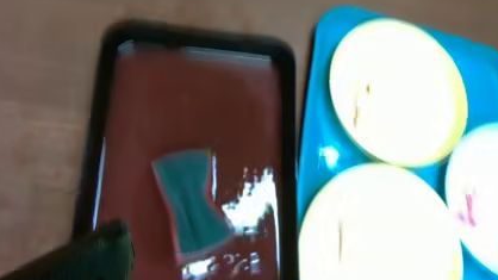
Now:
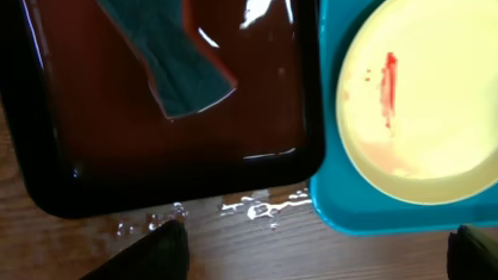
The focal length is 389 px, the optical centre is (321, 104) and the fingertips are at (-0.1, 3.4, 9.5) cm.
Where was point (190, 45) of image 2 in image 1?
[208, 202]
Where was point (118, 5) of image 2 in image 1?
[168, 169]
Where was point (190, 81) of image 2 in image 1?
[204, 225]
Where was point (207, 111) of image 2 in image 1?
[212, 251]
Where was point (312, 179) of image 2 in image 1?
out of view
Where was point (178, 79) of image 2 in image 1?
[196, 223]
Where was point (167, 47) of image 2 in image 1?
[193, 200]
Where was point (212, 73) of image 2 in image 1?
[219, 222]
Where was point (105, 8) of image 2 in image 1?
[157, 172]
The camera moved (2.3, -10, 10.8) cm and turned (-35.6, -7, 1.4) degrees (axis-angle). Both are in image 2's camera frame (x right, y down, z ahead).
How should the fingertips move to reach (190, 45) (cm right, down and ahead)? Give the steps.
Same point in image 1: (208, 202)
Lens distortion: small
Corrected for the turn = (208, 202) rotated by (35.6, 7, -1.4) degrees = (255, -46)
Disparity in y = -46 - 45 = -91 px
Pixels from centre = -46 - 104 = -150 px
Depth = (focal length * move down - pixels from centre * move ahead) / disparity = (389 * (-10) - (-150) * 10.8) / (-91) = (-3890 - (-1620)) / (-91) = -2270 / (-91) = 24.9 cm
Right of the camera = (x - centre x) * depth / focal length = (190 - 321) * 24.9 / 389 = -8.4 cm
Down from the camera = (y - centre y) * depth / focal length = (45 - 104) * 24.9 / 389 = -3.8 cm
From the fingertips = (right, down, depth) - fingertips = (-8.4, -3.8, 24.9) - (-0.1, 3.4, 9.5) = (-8.3, -7.2, 15.4) cm
Between the fingers? no
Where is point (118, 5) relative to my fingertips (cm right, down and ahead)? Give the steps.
Same point in image 1: (168, 169)
Lens distortion: small
Corrected for the turn = (168, 169) rotated by (35.6, 7, -1.4) degrees = (209, -81)
Disparity in x = 209 - 118 = 91 px
Pixels from centre = 209 - 321 = -112 px
Depth = (focal length * move right - pixels from centre * move ahead) / disparity = (389 * 2.3 - (-112) * 10.8) / 91 = (894.7 - (-1209.6)) / 91 = 2104.3 / 91 = 23.1 cm
Right of the camera ≈ -12.2 cm
Down from the camera ≈ -6.0 cm
From the fingertips = (right, down, depth) - fingertips = (-12.2, -6.0, 23.1) - (-0.1, 3.4, 9.5) = (-12.1, -9.4, 13.6) cm
Between the fingers? no
